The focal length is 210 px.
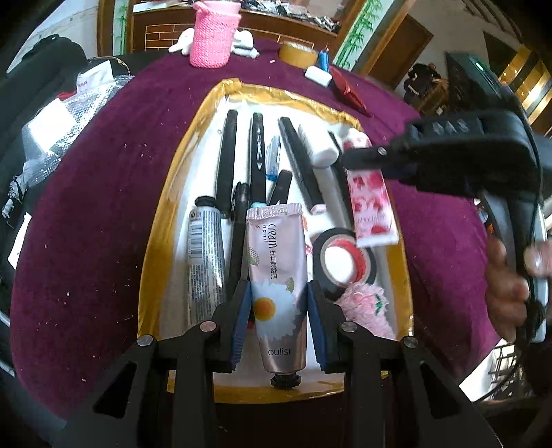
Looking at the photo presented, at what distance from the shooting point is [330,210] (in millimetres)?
198

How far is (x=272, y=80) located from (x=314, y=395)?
434 millimetres

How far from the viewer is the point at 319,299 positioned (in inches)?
3.85

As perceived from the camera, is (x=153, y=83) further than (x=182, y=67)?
No

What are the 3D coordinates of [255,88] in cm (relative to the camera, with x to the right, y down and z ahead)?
(-2.6, -17.1, 20.7)

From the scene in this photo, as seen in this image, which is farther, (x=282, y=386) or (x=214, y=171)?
(x=214, y=171)

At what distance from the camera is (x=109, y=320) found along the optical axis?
4.19 inches

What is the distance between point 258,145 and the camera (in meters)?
0.20

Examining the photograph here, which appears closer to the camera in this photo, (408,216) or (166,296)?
(166,296)

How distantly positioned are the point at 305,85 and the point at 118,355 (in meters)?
0.49

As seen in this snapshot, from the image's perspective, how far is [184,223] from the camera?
0.469 feet

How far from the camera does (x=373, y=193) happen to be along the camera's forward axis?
0.492 feet

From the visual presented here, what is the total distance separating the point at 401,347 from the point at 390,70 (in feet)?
16.83

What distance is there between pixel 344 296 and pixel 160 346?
0.12m

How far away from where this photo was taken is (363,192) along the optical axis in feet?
0.51

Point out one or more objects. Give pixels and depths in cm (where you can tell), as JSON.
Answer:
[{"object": "hand cream tube", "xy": [278, 276], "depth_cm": 11.4}, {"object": "gold-rimmed tray", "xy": [152, 248], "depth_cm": 10.3}, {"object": "purple cloth", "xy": [86, 214]}, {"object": "grey tube", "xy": [204, 255], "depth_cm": 13.5}, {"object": "tape roll", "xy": [340, 260], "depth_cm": 17.3}]

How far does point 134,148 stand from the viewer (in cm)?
17.2

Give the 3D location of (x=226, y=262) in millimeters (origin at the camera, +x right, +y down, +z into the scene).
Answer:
(-36, 21, 148)
